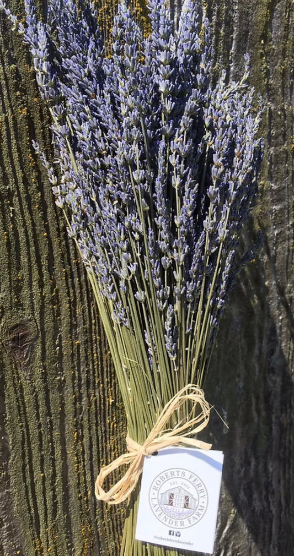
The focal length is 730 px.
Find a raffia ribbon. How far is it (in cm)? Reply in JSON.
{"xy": [156, 443], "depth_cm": 50.8}
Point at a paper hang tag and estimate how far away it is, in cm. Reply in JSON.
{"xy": [180, 498], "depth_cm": 50.5}
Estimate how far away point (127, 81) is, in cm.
49.5
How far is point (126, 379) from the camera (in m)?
0.532
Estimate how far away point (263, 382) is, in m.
0.646
